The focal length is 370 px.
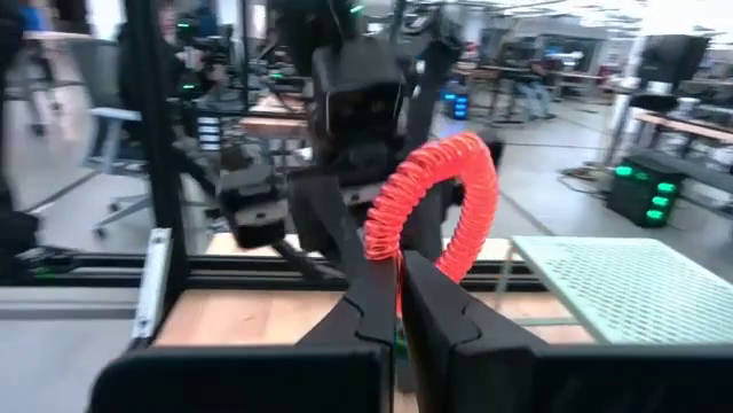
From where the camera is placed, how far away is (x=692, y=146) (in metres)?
3.426

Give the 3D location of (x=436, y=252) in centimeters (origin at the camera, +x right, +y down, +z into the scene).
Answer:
(3.9, 2.6, 20.1)

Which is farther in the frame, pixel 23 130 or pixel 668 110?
pixel 23 130

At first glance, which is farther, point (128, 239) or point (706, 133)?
point (706, 133)

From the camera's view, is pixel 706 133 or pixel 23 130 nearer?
pixel 706 133

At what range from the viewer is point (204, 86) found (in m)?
2.028

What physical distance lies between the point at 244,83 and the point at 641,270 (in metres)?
2.066

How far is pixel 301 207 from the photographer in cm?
21.9

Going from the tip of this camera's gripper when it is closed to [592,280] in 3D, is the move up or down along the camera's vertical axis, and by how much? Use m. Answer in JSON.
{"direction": "down", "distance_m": 0.070}

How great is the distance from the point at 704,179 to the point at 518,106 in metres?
2.600

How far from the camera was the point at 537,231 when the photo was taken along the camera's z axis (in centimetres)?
283.9

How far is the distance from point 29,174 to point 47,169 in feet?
0.474

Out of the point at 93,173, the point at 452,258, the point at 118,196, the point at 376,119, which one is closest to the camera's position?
the point at 452,258

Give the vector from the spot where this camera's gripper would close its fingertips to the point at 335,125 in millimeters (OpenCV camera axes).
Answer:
(-29, -67, 120)

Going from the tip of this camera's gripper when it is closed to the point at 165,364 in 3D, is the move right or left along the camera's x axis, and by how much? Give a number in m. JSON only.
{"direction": "left", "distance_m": 0.029}

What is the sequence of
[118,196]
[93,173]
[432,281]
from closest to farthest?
[432,281] → [118,196] → [93,173]

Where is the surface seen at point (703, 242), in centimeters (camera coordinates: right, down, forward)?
(259.8, 29.4, 282.9)

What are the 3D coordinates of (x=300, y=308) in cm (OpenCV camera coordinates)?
(-10.0, 16.0, 57.7)

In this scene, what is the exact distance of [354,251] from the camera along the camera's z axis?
205mm

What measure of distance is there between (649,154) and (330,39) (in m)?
4.157

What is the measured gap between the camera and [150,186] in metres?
0.523

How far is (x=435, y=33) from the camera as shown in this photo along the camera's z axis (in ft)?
1.477

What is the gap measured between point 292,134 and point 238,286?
47.87 inches

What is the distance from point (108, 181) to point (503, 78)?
4702mm

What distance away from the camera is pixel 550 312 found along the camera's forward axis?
612mm

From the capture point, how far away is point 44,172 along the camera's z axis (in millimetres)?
2977

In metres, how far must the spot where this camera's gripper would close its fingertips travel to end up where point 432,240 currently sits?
0.100
